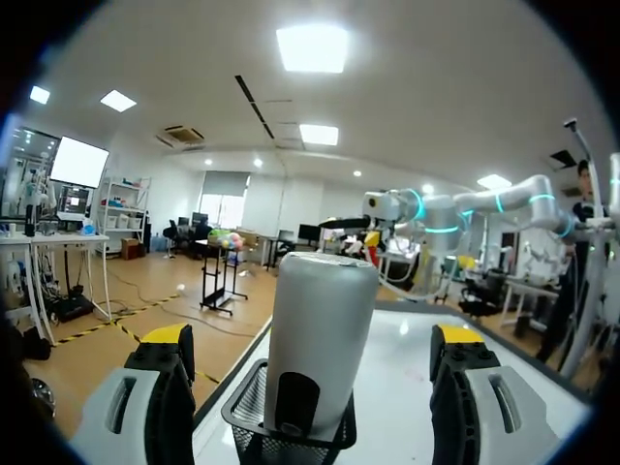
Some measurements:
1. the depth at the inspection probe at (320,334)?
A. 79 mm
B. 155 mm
A. 79 mm
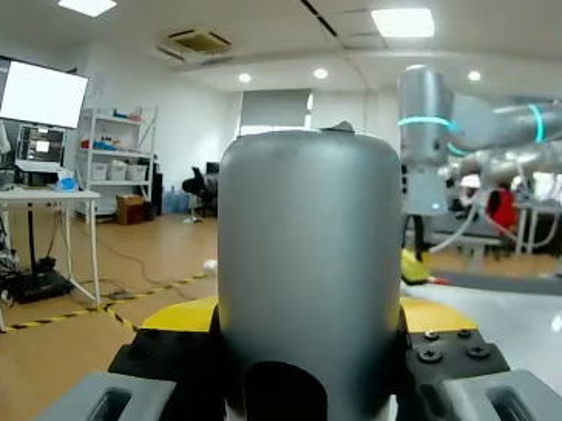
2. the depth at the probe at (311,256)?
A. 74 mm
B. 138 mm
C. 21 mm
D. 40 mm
A. 74 mm
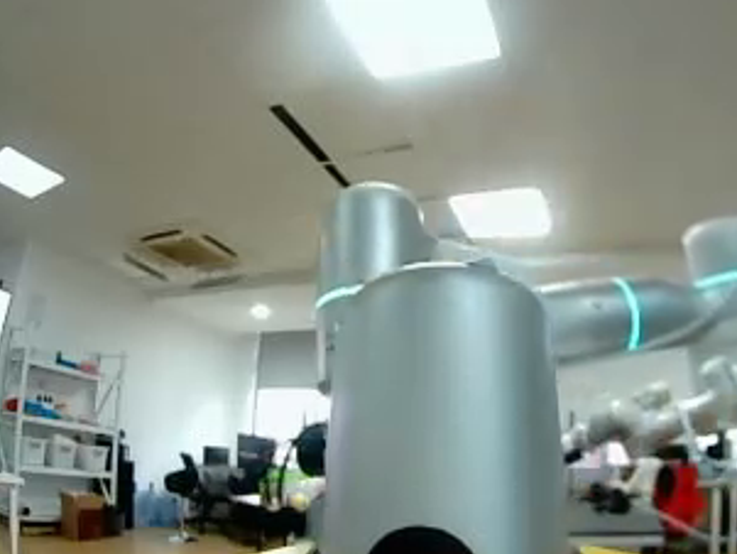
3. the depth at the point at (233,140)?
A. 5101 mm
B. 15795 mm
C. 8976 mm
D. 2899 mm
D. 2899 mm
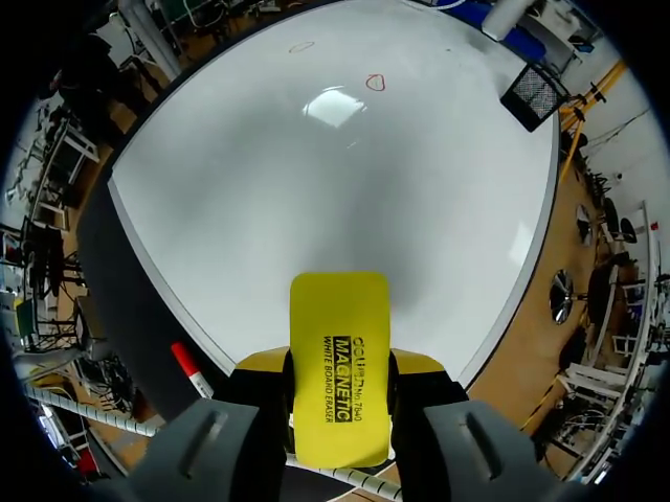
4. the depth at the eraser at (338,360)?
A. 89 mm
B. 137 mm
A. 89 mm
